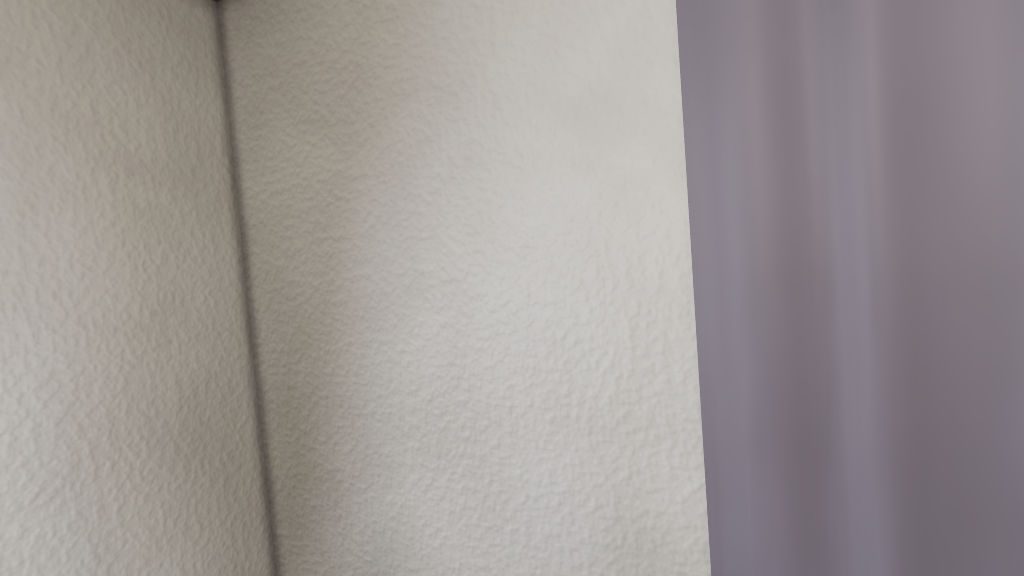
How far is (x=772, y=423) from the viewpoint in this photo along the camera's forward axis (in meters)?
1.008

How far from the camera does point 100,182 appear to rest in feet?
4.471

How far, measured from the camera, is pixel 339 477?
1.593m

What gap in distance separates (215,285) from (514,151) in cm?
92.3

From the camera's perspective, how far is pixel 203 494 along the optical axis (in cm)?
155.1

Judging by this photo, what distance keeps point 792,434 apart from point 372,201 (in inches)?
41.29

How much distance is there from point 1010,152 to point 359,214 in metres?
1.271

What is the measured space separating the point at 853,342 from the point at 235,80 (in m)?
1.633

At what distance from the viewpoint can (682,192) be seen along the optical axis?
112.8 centimetres

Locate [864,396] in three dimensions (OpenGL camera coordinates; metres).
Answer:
(0.567, -0.174, -0.952)

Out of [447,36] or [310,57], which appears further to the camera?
[310,57]

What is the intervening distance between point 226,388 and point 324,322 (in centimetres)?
34.5

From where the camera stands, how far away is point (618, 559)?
1248 millimetres

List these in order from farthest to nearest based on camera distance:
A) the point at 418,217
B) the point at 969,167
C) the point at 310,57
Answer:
the point at 310,57 > the point at 418,217 > the point at 969,167

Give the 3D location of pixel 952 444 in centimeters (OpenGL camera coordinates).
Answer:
(68.4, -24.3, -91.9)

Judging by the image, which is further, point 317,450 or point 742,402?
point 317,450

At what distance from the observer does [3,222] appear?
1.196 m

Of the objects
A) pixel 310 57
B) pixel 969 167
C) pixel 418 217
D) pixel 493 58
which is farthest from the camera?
pixel 310 57

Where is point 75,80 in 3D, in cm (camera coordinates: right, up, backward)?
(-97.7, 46.4, -132.6)

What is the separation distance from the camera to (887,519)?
94.6 cm

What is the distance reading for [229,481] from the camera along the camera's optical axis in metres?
1.621

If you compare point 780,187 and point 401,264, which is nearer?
point 780,187

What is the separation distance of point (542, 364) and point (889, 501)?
0.661m
